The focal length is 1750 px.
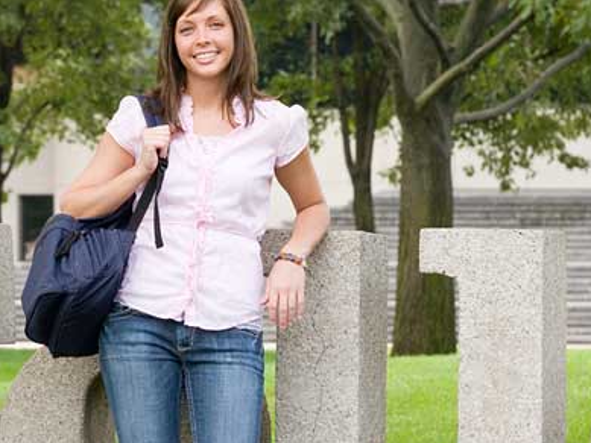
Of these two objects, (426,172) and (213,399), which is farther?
(426,172)

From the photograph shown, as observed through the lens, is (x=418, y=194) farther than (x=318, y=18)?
No

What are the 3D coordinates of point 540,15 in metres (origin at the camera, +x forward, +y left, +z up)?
(13.80, -1.91, 1.61)

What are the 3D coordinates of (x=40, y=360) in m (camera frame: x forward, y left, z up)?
(5.66, 0.83, -0.45)

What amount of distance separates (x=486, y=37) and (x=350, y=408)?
1415 centimetres

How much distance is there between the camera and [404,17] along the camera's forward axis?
1679cm

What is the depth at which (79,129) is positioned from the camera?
2492 cm

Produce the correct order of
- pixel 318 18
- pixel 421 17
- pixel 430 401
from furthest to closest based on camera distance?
pixel 318 18, pixel 421 17, pixel 430 401

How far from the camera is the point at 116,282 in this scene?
470 cm

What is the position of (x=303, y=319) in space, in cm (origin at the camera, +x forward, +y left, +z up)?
(561, -2, -31)

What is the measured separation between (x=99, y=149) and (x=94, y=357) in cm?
95

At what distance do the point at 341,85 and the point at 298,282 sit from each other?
2063 centimetres

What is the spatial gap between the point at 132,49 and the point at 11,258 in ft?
62.1

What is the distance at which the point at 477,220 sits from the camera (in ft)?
109

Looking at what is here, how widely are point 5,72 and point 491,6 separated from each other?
9654 mm

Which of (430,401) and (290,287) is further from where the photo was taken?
(430,401)

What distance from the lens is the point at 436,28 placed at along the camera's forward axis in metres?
16.4

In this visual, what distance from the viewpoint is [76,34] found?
77.2 feet

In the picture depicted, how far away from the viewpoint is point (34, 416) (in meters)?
5.68

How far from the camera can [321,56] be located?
25.6 metres

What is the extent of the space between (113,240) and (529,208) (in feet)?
95.7

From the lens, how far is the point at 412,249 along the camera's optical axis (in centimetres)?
1676

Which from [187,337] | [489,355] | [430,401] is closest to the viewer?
[187,337]
